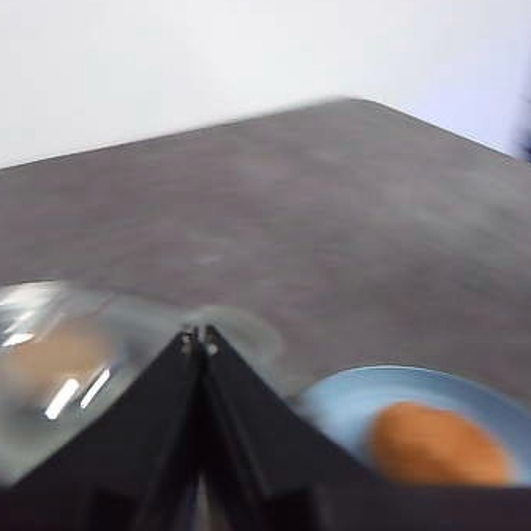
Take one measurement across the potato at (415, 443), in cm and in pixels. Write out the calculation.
Physical size ≈ 8.0 cm
Edge pixels: (365, 442), (498, 445)
Size in the image = √((498 - 365)² + (445 - 442)²) = 133 px
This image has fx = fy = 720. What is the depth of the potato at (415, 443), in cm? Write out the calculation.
Distance = focal length × physical size / size in the image = 720 × 8.0 / 133 = 43.3 cm
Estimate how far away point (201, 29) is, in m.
0.94
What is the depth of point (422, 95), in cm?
129.9
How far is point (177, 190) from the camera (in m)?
0.83
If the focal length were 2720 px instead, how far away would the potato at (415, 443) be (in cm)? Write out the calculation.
Distance = focal length × physical size / size in the image = 2720 × 8.0 / 133 = 163.6 cm
